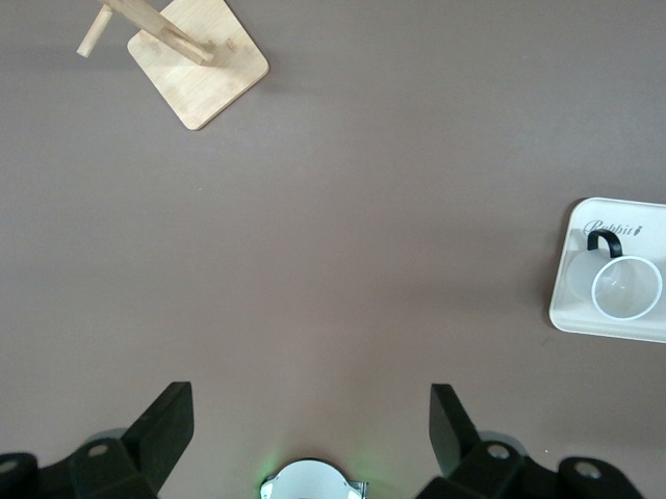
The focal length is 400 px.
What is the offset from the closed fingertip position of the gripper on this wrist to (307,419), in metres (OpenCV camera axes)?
(-0.042, 0.237, 0.562)

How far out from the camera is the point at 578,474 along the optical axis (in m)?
0.094

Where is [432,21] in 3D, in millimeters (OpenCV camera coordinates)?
(140, -340, 584)

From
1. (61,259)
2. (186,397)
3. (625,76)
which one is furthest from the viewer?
(61,259)

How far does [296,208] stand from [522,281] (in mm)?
387

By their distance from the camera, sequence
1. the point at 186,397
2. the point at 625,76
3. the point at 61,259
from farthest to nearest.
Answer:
the point at 61,259 → the point at 625,76 → the point at 186,397

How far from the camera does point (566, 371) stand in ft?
2.239

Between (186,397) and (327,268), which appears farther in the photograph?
(327,268)

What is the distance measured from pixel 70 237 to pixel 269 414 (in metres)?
0.462

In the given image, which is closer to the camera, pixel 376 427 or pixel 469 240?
pixel 469 240

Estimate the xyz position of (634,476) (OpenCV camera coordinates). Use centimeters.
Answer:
(53.1, 39.8, 71.5)

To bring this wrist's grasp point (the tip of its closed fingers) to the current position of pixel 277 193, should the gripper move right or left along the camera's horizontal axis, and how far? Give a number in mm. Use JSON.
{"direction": "left", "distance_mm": 84}

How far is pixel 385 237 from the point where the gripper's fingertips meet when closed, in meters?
0.504

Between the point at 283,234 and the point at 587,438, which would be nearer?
the point at 283,234

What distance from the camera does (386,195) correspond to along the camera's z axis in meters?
0.639

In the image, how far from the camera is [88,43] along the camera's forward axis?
0.397 metres

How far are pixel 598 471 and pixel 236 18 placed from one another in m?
0.669

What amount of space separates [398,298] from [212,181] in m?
0.358

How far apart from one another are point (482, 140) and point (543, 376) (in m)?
0.413

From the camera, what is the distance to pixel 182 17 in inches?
23.25

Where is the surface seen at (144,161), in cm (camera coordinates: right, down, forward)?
(-31.1, -14.9, 64.8)

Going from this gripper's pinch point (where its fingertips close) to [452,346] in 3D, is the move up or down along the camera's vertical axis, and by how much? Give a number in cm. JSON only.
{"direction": "down", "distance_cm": 9.6}

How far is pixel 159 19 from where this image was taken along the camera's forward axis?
0.456 m

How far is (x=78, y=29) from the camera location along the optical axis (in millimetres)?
612

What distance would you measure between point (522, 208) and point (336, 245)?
0.984ft

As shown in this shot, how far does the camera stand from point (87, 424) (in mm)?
752

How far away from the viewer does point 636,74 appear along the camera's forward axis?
584mm
